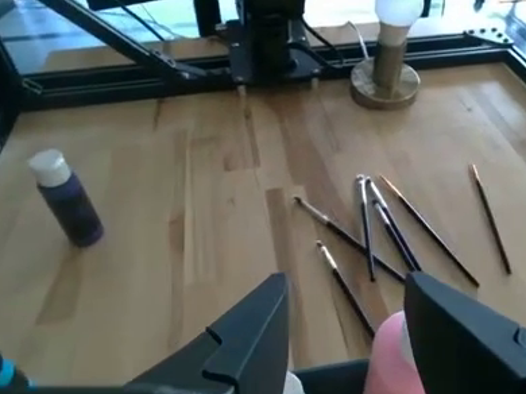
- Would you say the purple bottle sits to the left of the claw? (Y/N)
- Y
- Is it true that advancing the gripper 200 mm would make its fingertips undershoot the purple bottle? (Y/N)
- Y
